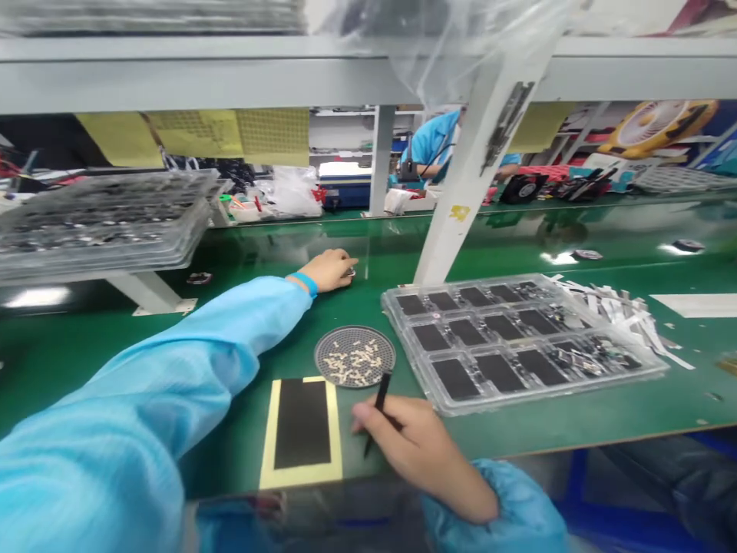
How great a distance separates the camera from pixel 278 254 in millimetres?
875

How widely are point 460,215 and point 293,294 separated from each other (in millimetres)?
262

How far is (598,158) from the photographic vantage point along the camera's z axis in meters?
0.99

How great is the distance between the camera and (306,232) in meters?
0.86

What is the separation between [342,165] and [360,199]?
0.643ft

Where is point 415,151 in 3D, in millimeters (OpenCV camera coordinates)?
(159, -568, 826)

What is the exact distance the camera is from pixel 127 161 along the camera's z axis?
50.8 cm

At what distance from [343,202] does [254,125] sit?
34.7 centimetres

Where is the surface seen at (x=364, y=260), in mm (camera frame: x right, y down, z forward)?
(-21, -90, 986)

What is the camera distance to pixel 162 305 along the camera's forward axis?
39.5 centimetres

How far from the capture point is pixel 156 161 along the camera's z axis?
0.52 m

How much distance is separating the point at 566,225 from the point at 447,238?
1.05 meters

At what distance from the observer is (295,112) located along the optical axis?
500 millimetres

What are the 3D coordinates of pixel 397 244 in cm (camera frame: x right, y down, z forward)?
(10.5, -16.1, 90.4)

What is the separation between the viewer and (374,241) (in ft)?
2.98

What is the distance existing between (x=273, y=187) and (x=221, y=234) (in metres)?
0.27

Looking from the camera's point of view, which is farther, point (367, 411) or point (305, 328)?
point (305, 328)

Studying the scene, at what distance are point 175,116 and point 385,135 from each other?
0.47 metres

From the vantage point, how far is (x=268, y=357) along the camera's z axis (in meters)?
0.34
